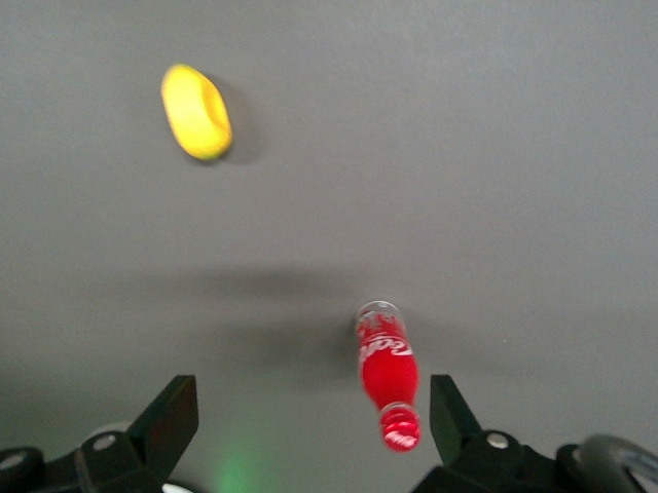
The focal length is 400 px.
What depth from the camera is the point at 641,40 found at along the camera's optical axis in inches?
14.82

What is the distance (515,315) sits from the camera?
1.482 ft

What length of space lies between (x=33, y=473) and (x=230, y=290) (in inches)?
13.70

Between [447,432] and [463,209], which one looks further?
[463,209]

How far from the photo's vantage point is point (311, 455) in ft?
1.635

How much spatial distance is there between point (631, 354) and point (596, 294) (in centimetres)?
9.6

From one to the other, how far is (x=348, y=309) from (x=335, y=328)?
27mm

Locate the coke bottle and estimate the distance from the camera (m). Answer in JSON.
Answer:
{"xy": [388, 372], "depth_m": 0.314}

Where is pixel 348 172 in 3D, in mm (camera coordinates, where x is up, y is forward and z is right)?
(77, 406, 15)

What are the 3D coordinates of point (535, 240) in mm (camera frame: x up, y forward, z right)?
(7, 428, 219)

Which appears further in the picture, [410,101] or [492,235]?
[492,235]

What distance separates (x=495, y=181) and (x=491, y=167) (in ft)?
0.047

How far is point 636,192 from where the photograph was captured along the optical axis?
1.364ft

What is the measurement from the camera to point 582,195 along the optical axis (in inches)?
16.36

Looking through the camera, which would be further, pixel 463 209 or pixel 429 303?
pixel 429 303

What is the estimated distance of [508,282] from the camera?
441 millimetres

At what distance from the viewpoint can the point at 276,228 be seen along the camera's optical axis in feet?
1.382

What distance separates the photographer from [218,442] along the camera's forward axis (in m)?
0.492
